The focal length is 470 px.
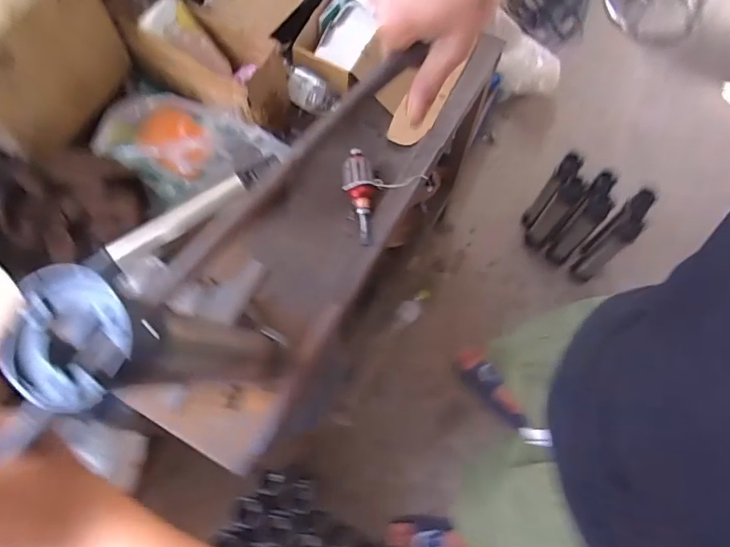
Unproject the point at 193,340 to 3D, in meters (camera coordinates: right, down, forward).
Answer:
(-0.142, 0.056, 0.394)

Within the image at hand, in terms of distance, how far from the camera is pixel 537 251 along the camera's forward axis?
1646 mm

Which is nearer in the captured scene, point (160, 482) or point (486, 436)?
point (160, 482)

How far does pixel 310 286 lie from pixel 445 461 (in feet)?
2.680

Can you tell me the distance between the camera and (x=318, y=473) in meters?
1.271

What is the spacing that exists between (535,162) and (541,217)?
0.404m

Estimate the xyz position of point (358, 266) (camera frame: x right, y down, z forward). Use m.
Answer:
(-0.012, -0.012, 0.829)

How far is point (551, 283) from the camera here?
63.63 inches

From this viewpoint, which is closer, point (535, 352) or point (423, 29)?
point (423, 29)

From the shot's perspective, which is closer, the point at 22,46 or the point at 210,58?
the point at 22,46

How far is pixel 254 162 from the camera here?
0.863m

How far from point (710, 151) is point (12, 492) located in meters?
2.291

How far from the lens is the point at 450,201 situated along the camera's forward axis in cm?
168.8

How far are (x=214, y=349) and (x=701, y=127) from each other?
219.7cm

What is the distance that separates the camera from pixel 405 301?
1491 millimetres

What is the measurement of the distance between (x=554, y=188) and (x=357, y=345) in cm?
75.0

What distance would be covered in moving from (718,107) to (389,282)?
1.622m

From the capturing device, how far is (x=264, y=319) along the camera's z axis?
2.731 feet

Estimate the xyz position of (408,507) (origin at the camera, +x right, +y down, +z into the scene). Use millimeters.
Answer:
(120, 643, 1305)

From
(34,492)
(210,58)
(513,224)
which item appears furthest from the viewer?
(513,224)

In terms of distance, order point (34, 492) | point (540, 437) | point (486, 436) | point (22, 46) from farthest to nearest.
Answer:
point (486, 436)
point (22, 46)
point (540, 437)
point (34, 492)

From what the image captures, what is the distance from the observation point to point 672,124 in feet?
6.300

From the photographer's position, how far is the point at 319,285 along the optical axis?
83.6 centimetres
